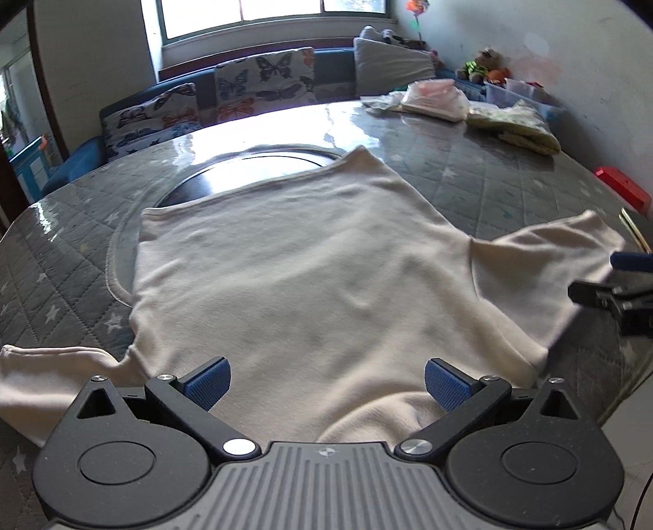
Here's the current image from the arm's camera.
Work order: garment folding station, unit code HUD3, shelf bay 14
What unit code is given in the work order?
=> HUD3
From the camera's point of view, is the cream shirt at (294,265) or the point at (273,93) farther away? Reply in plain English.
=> The point at (273,93), I'd say.
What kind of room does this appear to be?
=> A living or dining area
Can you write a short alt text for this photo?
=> A pale garment lies spread out on a table in front of a black robotic gripper.
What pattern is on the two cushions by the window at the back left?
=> They have a print of butterflies on a light background.
